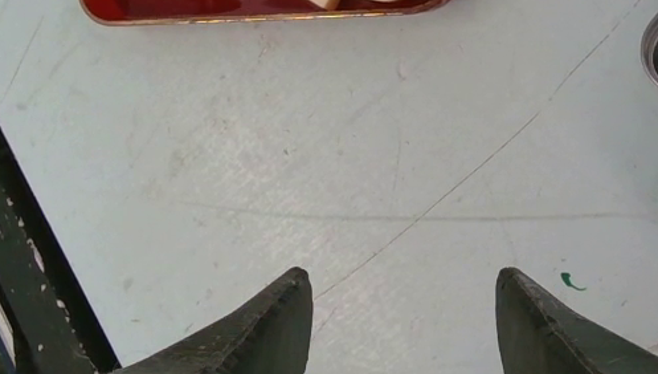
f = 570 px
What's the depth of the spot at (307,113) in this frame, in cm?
31.4 cm

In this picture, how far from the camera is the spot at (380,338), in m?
0.289 m

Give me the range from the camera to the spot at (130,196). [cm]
36.6 cm

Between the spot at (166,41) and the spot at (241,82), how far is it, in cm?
6.1 cm

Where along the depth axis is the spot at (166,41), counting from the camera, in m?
0.360 m

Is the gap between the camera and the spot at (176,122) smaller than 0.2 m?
no

